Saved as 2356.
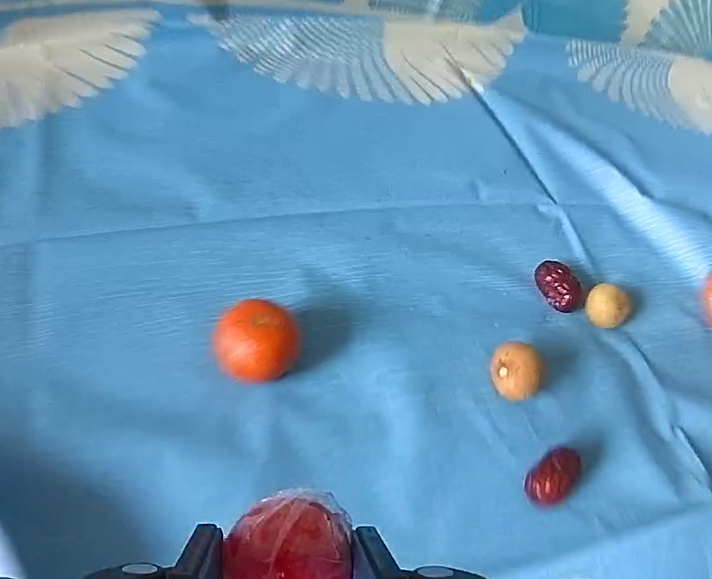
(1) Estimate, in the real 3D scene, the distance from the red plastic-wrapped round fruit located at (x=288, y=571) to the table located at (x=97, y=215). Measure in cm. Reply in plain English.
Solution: Looks like 26.9 cm.
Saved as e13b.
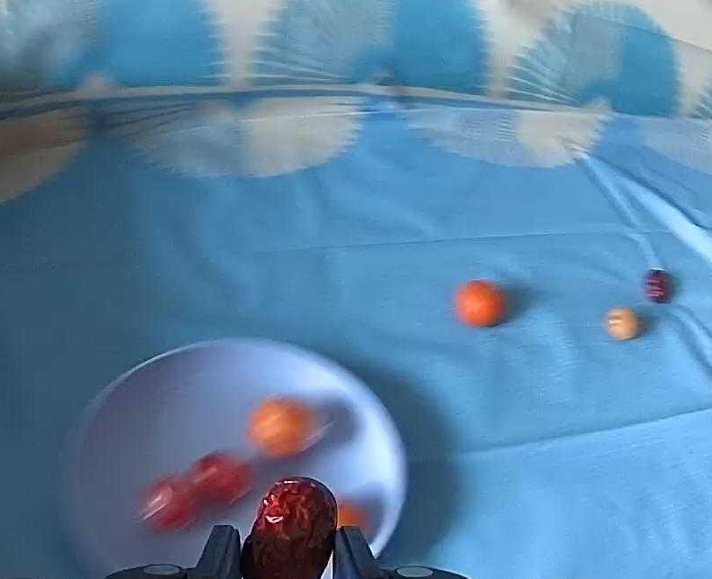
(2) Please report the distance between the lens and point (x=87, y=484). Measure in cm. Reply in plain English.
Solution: Its depth is about 34.7 cm.
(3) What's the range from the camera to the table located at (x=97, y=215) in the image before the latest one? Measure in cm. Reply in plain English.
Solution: It's about 34.0 cm away.
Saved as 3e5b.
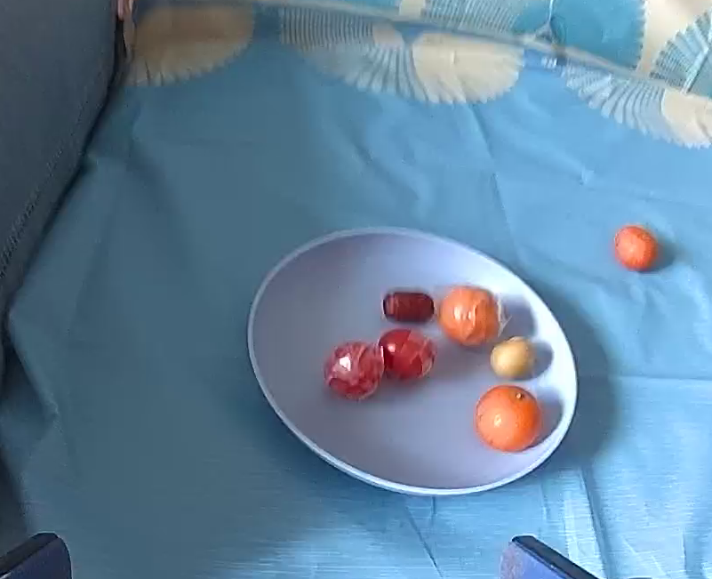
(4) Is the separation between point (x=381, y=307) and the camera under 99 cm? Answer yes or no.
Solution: Yes
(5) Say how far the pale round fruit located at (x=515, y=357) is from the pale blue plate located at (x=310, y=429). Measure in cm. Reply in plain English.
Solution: I'd say 13.6 cm.
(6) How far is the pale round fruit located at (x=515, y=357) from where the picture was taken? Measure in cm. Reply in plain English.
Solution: It's 39.3 cm away.
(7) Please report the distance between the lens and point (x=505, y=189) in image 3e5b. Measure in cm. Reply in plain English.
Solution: Close to 55.1 cm.
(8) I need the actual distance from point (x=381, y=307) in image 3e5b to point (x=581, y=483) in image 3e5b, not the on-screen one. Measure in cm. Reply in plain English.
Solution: 16.6 cm
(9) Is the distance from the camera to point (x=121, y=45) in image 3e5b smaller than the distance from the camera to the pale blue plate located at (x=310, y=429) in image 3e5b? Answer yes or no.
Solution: No
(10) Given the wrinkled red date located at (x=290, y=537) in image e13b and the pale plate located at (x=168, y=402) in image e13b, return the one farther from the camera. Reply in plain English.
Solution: The pale plate, it's more distant.
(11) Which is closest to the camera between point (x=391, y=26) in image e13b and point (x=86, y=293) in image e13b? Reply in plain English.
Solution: It looks like point (x=86, y=293) in image e13b is nearer.
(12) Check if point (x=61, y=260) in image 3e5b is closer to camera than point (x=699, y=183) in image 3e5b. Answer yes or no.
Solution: Yes
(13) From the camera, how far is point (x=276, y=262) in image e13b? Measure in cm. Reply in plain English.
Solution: That's 54.1 cm.
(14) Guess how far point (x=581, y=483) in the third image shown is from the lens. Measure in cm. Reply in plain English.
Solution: Roughly 35.8 cm from the viewpoint.
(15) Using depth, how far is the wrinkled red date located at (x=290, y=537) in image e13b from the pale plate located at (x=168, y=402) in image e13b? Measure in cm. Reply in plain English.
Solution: Somewhere around 30.0 cm.
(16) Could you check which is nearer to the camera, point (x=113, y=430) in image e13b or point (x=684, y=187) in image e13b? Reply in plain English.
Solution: The closer one is point (x=113, y=430) in image e13b.
